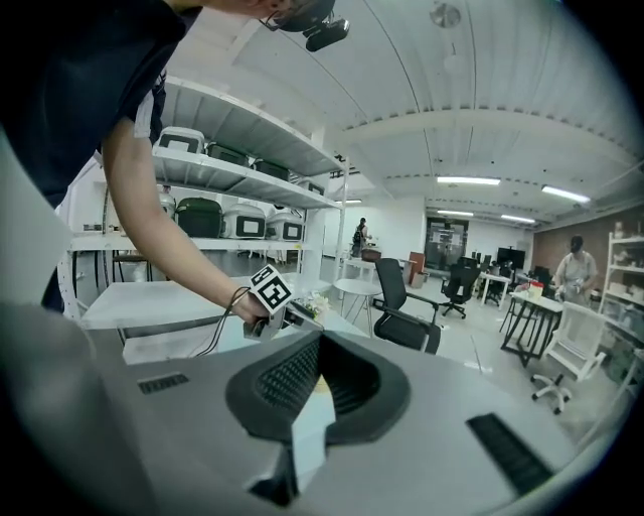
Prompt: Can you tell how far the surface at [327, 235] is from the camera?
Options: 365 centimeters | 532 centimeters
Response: 532 centimeters

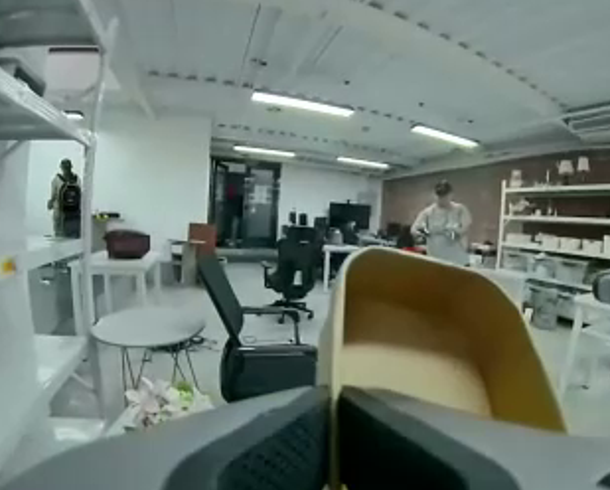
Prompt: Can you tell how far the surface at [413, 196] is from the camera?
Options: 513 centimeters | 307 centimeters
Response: 513 centimeters

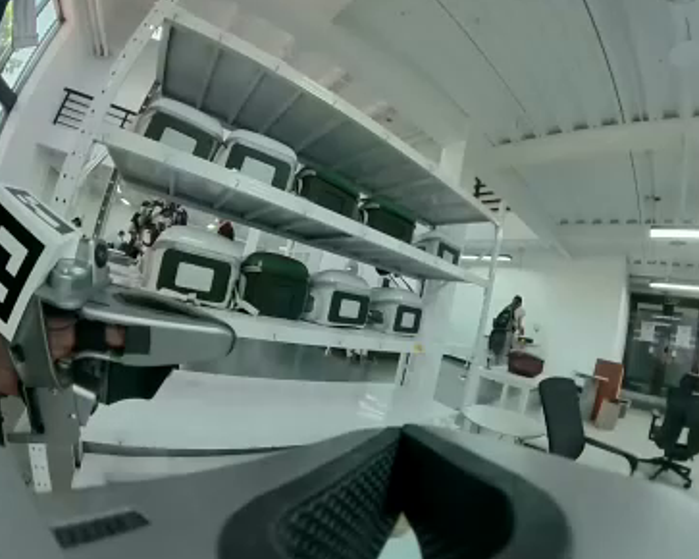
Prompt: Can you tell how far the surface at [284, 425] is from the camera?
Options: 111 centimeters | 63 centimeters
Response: 111 centimeters

